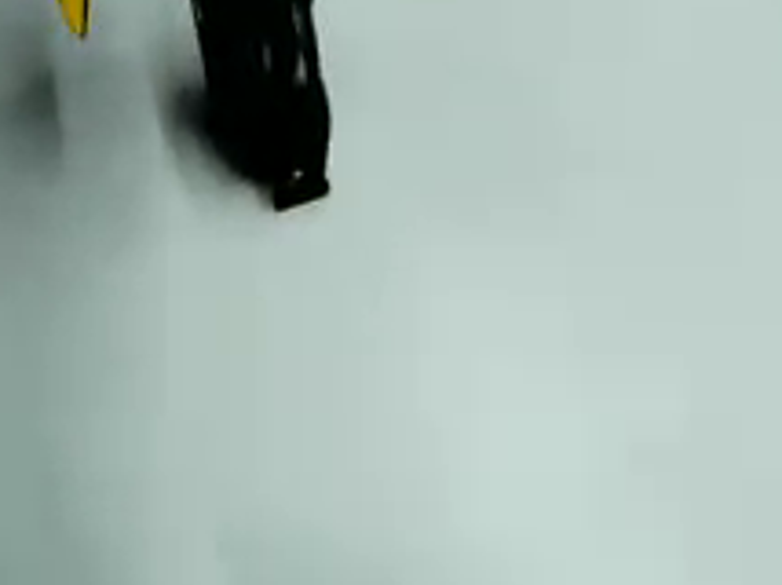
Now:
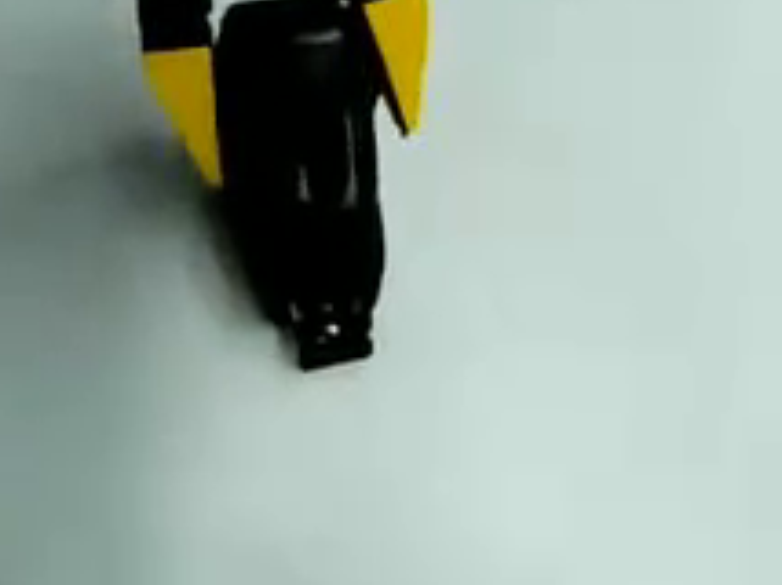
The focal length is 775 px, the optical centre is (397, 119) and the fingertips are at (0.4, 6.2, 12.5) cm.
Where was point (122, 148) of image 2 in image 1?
[110, 84]
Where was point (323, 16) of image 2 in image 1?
out of view
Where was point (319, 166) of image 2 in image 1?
[277, 44]
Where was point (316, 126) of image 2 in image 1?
[270, 18]
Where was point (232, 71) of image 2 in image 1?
out of view
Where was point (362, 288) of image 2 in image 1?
[318, 150]
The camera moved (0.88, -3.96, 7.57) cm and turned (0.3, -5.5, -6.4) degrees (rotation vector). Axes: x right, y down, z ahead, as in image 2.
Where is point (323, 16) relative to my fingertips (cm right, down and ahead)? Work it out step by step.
Match in image 1: out of view, so can't triangulate
Depth ~ 22.2 cm
Right of the camera = (x - centre x) * depth / focal length = (323 - 397) * 22.2 / 775 = -2.1 cm
Down from the camera = (y - centre y) * depth / focal length = (16 - 119) * 22.2 / 775 = -3.0 cm
Offset = (right, down, depth) - fingertips = (-2.1, -3.0, 22.2) - (0.4, 6.2, 12.5) = (-2.5, -9.2, 9.7) cm
Between the fingers? no
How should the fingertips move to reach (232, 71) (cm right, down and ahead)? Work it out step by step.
Match in image 1: out of view, so can't triangulate
Depth ~ 22.3 cm
Right of the camera = (x - centre x) * depth / focal length = (232 - 397) * 22.3 / 775 = -4.7 cm
Down from the camera = (y - centre y) * depth / focal length = (71 - 119) * 22.3 / 775 = -1.4 cm
Offset = (right, down, depth) - fingertips = (-4.7, -1.4, 22.3) - (0.4, 6.2, 12.5) = (-5.1, -7.6, 9.8) cm
Between the fingers? no
